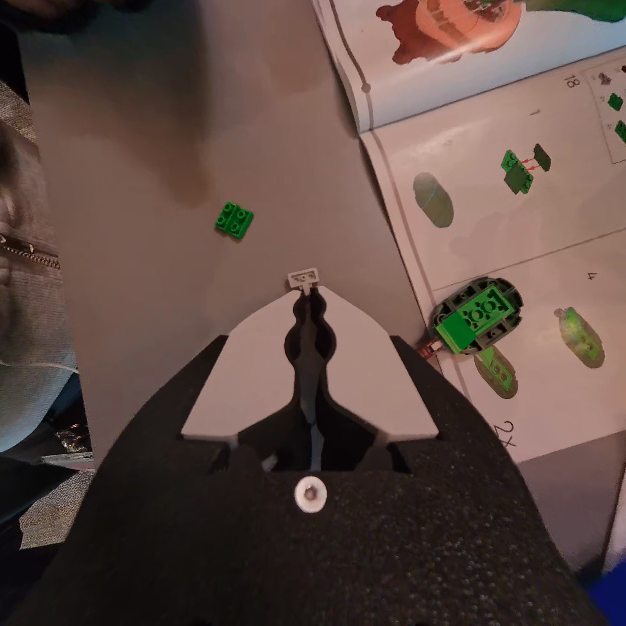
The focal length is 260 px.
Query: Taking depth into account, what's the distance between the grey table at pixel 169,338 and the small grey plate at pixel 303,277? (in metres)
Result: Around 0.083 metres.
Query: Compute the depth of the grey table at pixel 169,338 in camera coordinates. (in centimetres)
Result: Approximately 14.9 centimetres.
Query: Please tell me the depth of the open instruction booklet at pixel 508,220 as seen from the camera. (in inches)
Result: Roughly 5.7 inches from the viewpoint.
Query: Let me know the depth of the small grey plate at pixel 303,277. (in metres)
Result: Approximately 0.147 metres.
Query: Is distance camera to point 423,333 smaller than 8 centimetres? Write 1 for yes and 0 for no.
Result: 0
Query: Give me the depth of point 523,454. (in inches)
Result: I'd say 5.3 inches.
